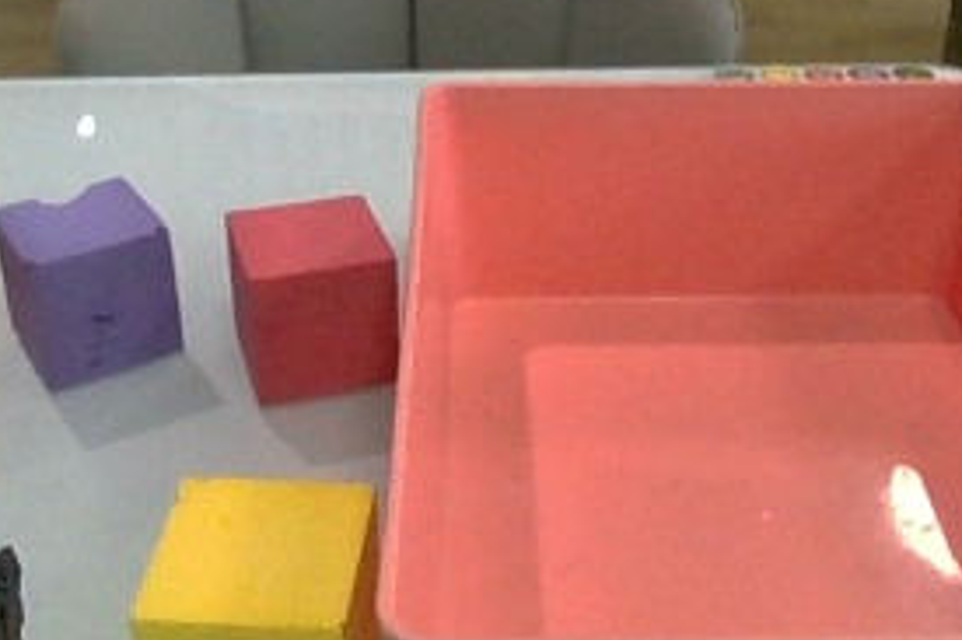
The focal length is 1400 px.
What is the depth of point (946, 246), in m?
0.611
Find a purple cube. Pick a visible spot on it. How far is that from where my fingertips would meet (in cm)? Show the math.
Where the fingertips would meet: pixel (539, 584), depth ~ 10.0 cm
Purple cube: pixel (89, 271), depth ~ 56.1 cm
Forward = object depth - fingertip depth = 56.1 - 10.0 = 46.1 cm
Right of the fingertips ~ -14.5 cm
Down from the fingertips ~ -2.3 cm
Distance = sqrt(forward**2 + right**2 + down**2) = sqrt(46.1**2 + (-14.5)**2 + (-2.3)**2) = 48.4 cm
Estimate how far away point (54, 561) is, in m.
0.494
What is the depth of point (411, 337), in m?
0.411
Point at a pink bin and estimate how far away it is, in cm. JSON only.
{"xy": [820, 438], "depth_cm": 54.1}
